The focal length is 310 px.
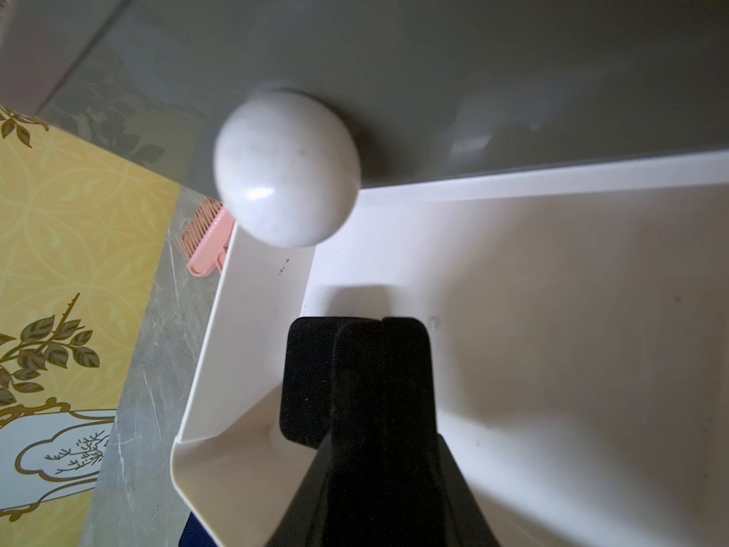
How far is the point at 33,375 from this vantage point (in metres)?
0.491

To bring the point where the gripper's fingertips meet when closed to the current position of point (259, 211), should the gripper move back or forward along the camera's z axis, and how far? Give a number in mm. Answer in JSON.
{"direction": "back", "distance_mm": 36}

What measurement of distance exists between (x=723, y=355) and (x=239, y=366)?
0.657ft

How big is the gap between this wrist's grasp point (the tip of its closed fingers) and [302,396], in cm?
7.0

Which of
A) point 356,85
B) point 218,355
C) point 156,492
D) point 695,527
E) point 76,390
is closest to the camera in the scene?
point 356,85

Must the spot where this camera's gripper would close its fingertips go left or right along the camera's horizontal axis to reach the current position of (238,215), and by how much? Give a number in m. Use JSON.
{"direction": "left", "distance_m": 0.030}

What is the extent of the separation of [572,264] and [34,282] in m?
0.686

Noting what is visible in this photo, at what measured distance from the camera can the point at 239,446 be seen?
18.0cm

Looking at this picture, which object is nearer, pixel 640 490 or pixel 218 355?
pixel 640 490

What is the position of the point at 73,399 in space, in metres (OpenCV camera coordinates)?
(-0.476, 0.192, 0.526)

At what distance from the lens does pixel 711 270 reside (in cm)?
9.0

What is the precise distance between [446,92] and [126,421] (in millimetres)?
623

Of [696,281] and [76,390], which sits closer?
[696,281]

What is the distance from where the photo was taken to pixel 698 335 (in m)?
0.090

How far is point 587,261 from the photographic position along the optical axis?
111 millimetres

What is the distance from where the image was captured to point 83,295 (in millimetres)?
530

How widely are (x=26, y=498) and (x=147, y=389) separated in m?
0.249

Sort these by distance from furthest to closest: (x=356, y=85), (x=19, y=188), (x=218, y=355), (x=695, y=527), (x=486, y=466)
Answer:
(x=19, y=188), (x=218, y=355), (x=486, y=466), (x=695, y=527), (x=356, y=85)

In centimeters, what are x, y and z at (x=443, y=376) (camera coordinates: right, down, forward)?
(3.6, 4.4, 13.9)

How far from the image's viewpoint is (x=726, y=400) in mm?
85

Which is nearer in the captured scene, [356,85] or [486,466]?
[356,85]

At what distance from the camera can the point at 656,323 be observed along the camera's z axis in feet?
0.318

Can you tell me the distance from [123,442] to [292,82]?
608 mm

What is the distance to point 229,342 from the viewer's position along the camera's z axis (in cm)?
17.0

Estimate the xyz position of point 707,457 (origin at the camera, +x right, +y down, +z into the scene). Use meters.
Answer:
(0.102, 0.051, 0.086)

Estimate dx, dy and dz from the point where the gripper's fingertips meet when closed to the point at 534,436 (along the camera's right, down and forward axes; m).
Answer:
(0.060, 0.007, 0.019)

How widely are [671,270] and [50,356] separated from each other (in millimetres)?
728
